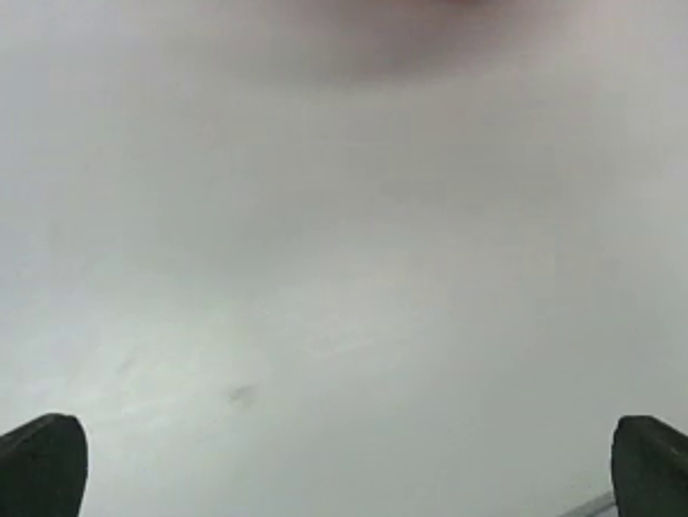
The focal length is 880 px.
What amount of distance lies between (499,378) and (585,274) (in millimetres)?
92

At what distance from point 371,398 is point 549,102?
22.4cm

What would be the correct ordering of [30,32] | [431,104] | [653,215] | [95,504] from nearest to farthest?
[95,504], [30,32], [431,104], [653,215]

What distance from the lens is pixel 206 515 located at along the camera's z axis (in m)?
0.379

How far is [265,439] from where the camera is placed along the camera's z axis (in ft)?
1.314

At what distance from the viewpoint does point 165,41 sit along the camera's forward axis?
0.438 metres

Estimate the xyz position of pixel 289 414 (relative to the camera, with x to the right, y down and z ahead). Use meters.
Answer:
(-0.025, 0.073, 0.409)

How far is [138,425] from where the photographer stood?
1.243 feet

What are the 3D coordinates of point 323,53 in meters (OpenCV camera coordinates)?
(-0.010, -0.107, 0.476)

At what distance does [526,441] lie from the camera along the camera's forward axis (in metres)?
0.461

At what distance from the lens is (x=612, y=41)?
576 mm

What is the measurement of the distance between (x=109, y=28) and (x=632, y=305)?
0.327 m

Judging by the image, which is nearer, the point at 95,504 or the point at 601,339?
the point at 95,504

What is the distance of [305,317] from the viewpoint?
1.400 ft

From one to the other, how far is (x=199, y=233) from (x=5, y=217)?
0.084m

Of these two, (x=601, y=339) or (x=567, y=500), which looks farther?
(x=601, y=339)

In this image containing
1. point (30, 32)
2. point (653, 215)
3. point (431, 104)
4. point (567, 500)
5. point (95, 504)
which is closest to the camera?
point (95, 504)

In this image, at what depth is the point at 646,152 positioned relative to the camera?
1.844ft

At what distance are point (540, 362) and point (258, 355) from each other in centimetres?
16.3

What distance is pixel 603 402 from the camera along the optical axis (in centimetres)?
49.0

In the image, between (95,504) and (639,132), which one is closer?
(95,504)

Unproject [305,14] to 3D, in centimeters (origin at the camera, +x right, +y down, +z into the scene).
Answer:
(-2.0, -12.7, 47.8)
